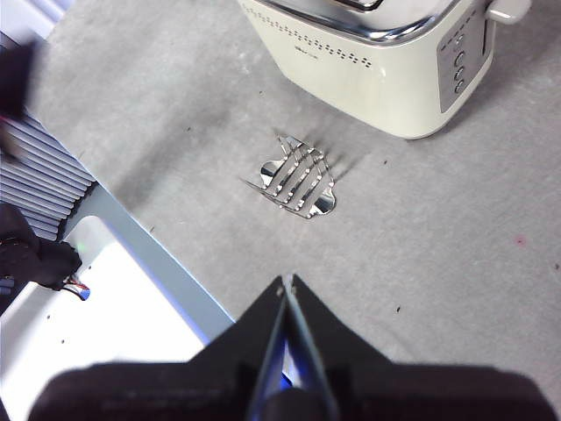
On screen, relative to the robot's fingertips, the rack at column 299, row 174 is higher.
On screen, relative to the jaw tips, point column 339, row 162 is higher.
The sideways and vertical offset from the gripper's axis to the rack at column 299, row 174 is 15 millimeters right and 65 millimeters down.
